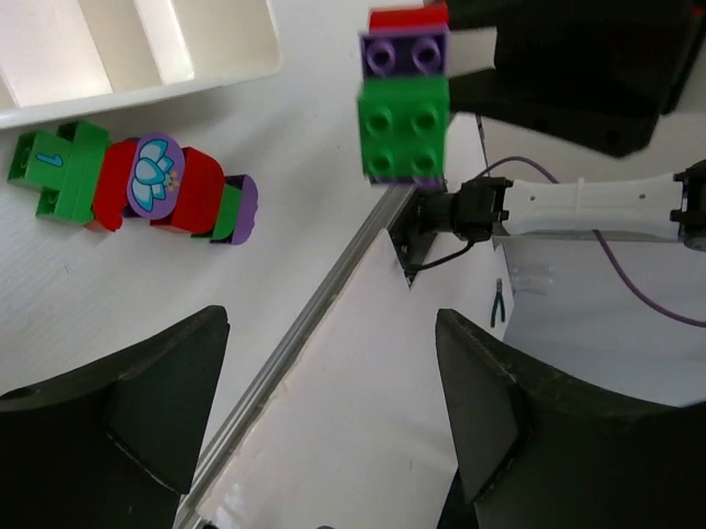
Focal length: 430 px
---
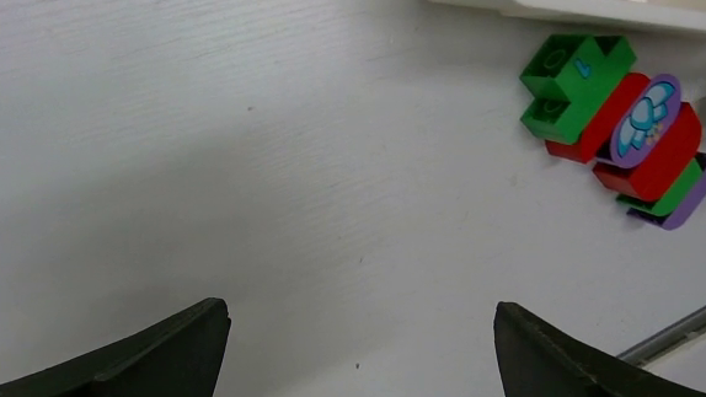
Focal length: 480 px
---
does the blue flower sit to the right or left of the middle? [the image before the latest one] left
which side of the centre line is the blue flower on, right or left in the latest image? right
